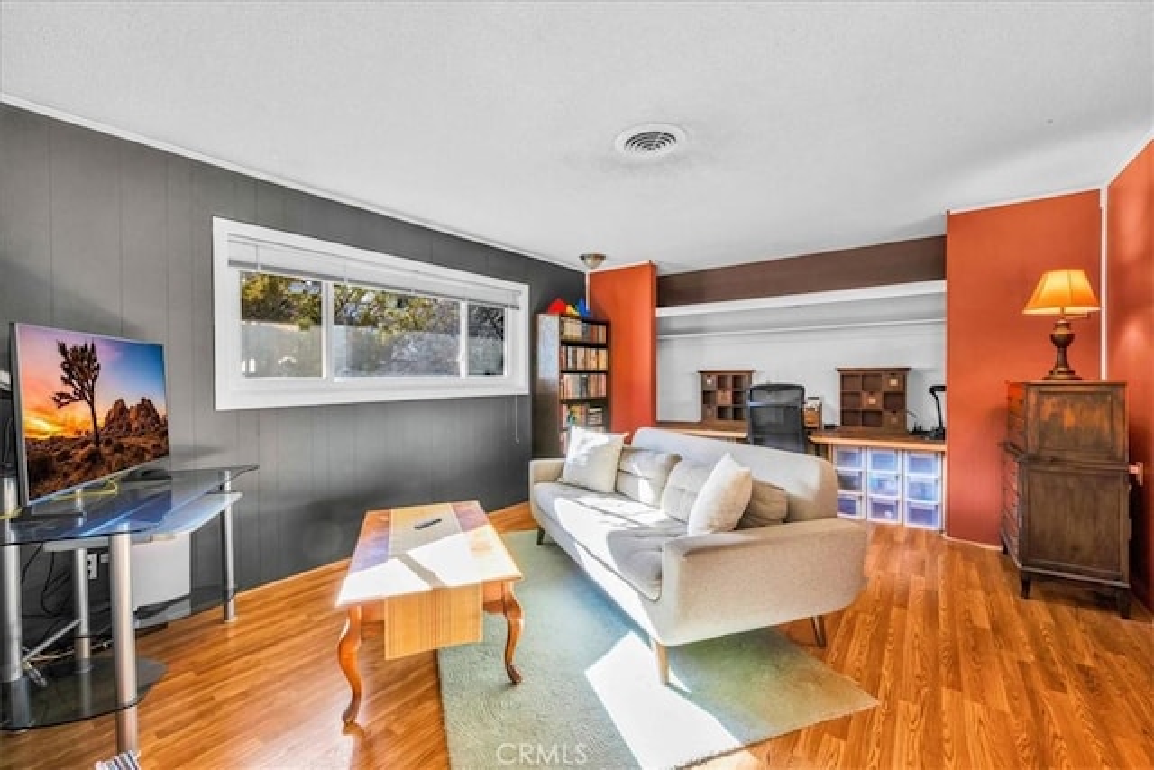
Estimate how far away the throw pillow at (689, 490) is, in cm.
269.5
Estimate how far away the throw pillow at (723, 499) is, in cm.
211.7
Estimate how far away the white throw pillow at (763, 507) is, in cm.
221.5
